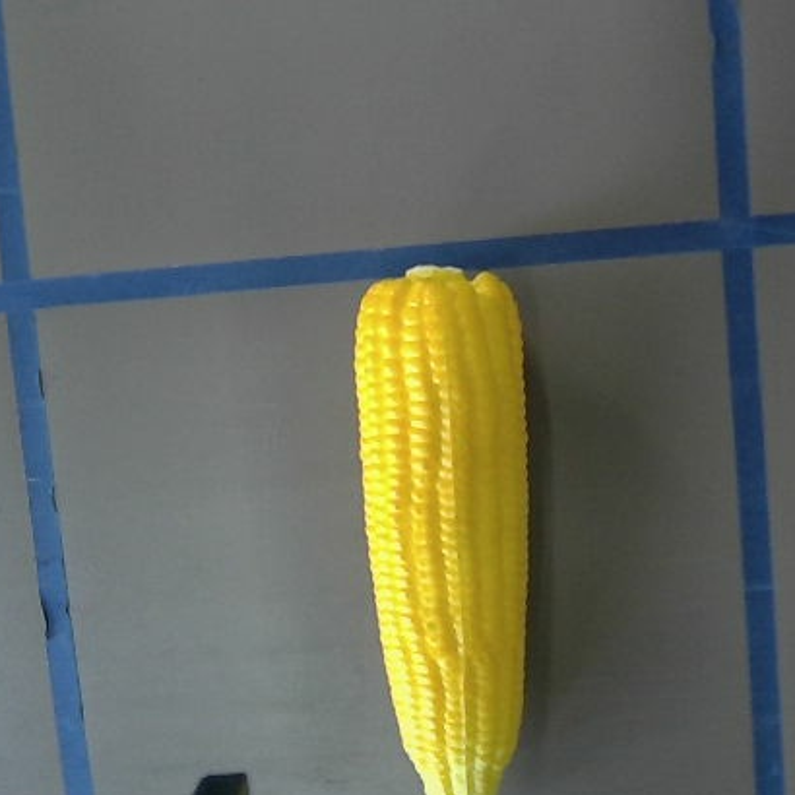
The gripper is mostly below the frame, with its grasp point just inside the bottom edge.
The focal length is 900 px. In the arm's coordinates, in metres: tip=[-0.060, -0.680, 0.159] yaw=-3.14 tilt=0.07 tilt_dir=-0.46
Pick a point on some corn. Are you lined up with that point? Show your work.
Corn: at (439, 348)
Spot straight below the gripper: (510, 628)
Offset right in the picture ~ -0.020 m
Offset up in the picture ~ 0.085 m
Picture right, in the arm's axes = (cos(yaw), sin(yaw)) = (cos(-3.14), sin(-3.14)) = (-1.000, -0.002)
Picture up, in the arm's axes = (-sin(yaw), cos(yaw)) = (0.002, -1.000)
Move = offset right * picture right + offset up * picture up = -0.020 * (-1.000, -0.002) + 0.085 * (0.002, -1.000) = (0.020, -0.085) m
Target = tip + move = (-0.060, -0.680) + (0.020, -0.085) = (-0.040, -0.765) m
Distance to move = sqrt(0.020**2 + (-0.085)**2) = 0.087 m
Lined up (within 0.02 m)? 0.087 >= 0.02, so no
